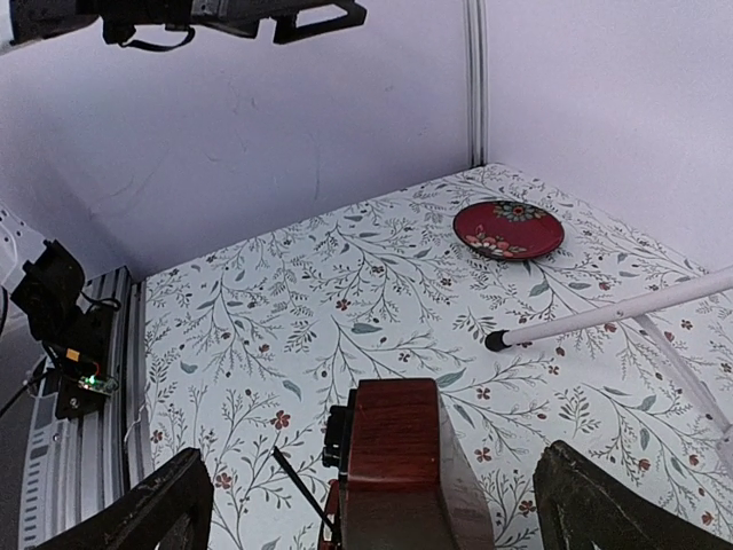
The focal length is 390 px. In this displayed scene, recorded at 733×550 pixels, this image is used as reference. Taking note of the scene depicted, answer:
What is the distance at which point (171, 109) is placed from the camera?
1.676 ft

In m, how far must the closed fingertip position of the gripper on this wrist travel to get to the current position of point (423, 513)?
0.02

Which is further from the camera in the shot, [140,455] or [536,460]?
[140,455]

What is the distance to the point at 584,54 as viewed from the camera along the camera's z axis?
474mm

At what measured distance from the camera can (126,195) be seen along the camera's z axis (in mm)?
541

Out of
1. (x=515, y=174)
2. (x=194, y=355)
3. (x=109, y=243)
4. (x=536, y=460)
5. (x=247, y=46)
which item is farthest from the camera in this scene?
(x=515, y=174)

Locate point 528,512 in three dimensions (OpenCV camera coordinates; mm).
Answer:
(118, 177, 234)

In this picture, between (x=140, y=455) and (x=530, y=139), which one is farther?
(x=530, y=139)

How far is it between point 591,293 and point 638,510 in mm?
418

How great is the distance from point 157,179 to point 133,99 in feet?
0.45

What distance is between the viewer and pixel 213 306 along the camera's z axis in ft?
1.56

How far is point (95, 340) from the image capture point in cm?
40.3

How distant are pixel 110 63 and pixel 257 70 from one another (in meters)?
0.23

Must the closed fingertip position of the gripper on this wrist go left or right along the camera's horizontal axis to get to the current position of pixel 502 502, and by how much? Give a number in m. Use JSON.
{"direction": "right", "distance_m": 0.098}

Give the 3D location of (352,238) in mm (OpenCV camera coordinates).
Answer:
(-23, -49, 571)

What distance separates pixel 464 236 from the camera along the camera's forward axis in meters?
0.52

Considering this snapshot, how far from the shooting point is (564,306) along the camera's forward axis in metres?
0.40

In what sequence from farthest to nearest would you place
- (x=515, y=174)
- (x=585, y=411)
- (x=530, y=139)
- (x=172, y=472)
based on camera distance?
(x=515, y=174), (x=530, y=139), (x=585, y=411), (x=172, y=472)

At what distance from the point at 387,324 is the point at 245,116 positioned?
40.5 centimetres

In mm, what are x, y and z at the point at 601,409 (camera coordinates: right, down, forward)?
(209, 122, 291)

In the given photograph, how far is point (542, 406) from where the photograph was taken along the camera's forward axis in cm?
30.8

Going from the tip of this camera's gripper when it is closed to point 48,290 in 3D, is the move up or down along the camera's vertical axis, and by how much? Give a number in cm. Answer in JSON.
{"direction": "up", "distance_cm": 3.4}

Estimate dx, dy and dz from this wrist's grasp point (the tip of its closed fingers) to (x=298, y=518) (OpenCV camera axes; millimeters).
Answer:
(-54, 134, 160)

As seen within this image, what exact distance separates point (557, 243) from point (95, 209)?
0.70 m

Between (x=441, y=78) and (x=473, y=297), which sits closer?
(x=473, y=297)

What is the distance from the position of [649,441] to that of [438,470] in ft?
0.96

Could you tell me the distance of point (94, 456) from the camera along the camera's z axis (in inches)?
11.64
